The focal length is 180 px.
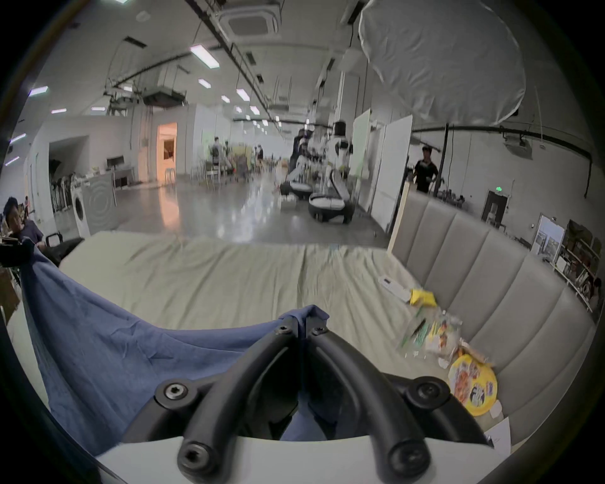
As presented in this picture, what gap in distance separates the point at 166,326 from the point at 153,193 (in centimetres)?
544.0

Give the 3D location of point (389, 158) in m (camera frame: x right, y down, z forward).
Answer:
(1.366, -1.318, 2.421)

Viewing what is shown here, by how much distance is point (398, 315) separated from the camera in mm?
493

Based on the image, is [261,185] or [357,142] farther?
[261,185]

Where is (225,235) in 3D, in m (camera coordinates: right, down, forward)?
(-0.938, -0.079, 2.047)

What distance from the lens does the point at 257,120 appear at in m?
5.69

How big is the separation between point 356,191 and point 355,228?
1.64 meters

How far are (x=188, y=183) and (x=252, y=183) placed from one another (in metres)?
2.19

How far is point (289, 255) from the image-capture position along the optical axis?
0.77 metres

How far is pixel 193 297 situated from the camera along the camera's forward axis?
0.47 m

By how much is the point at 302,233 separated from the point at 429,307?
1.84 meters

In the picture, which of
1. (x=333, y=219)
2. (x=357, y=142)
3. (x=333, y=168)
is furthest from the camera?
(x=357, y=142)

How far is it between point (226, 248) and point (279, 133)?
22.074 ft

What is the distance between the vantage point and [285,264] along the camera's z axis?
70.6cm

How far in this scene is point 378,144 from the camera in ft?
9.35

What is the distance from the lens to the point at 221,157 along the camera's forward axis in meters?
4.88

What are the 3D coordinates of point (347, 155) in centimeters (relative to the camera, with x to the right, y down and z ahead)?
(64.5, -126.3, 236.6)

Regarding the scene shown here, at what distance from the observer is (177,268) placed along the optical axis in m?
0.57

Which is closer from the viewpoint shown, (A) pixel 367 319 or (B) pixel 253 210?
(A) pixel 367 319

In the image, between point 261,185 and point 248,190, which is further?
point 261,185

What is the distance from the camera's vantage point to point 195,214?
2601mm

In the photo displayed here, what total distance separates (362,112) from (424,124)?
154.95 inches

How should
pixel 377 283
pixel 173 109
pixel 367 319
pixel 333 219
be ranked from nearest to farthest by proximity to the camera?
1. pixel 367 319
2. pixel 377 283
3. pixel 333 219
4. pixel 173 109
